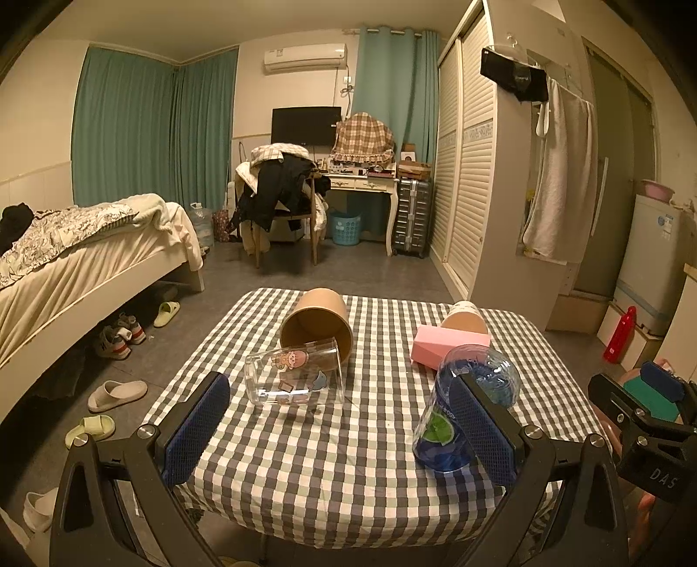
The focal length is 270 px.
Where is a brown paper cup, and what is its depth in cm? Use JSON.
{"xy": [318, 317], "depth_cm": 32.1}
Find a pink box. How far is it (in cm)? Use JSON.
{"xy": [434, 343], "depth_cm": 31.4}
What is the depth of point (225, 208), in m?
2.878
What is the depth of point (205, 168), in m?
2.731
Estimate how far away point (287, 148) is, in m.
1.547
